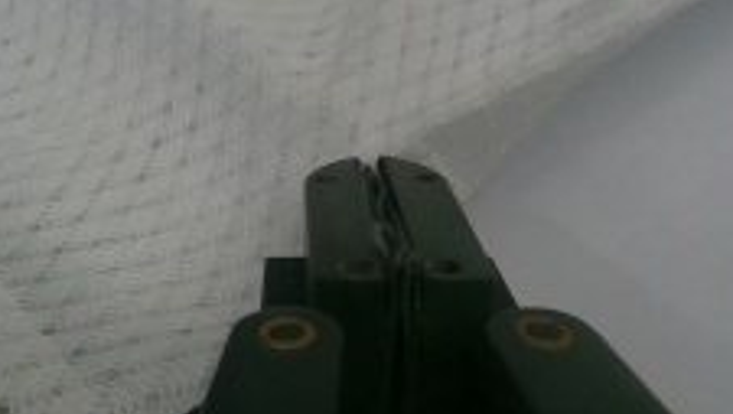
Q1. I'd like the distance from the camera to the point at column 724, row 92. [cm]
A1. ~14.8 cm

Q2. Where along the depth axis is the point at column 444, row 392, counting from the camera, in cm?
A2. ~7.9 cm

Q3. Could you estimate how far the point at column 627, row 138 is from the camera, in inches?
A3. ~5.7 in

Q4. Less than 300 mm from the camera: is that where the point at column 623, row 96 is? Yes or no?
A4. Yes

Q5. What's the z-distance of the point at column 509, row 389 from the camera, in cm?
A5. ~6.7 cm

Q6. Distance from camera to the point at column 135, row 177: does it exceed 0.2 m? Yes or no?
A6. No

